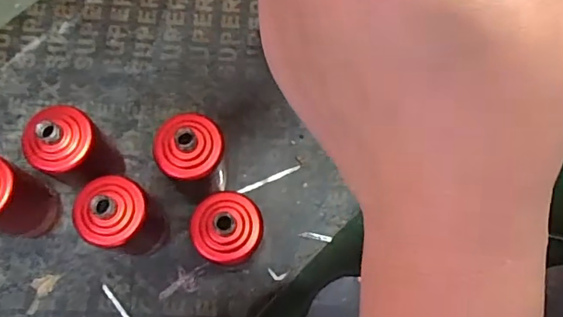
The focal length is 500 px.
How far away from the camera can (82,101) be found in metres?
0.774

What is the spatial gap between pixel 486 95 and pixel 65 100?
765mm

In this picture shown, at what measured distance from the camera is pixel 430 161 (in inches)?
4.78

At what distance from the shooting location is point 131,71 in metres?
0.789

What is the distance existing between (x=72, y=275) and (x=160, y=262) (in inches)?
4.84

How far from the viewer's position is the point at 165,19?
32.18 inches

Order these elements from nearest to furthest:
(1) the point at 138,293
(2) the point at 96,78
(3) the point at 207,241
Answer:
(3) the point at 207,241, (1) the point at 138,293, (2) the point at 96,78

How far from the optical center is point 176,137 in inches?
22.53

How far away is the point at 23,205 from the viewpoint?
0.704 metres

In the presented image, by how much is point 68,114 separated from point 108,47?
9.23 inches

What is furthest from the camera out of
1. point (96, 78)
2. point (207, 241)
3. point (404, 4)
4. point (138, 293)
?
point (96, 78)

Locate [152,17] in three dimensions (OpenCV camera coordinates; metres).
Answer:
(-0.209, -0.228, 0.815)

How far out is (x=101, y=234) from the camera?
557mm

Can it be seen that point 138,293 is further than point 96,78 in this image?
No

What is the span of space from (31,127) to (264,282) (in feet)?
1.189

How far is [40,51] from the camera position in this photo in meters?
0.792

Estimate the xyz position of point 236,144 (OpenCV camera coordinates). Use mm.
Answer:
(-69, -21, 764)

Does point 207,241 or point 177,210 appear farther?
point 177,210

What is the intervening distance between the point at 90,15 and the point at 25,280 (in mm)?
419

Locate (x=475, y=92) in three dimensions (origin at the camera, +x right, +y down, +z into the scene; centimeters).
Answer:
(4.3, -1.5, 11.2)

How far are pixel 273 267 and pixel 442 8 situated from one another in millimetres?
635

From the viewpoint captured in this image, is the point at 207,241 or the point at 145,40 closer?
the point at 207,241

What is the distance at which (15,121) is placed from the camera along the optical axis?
29.94 inches
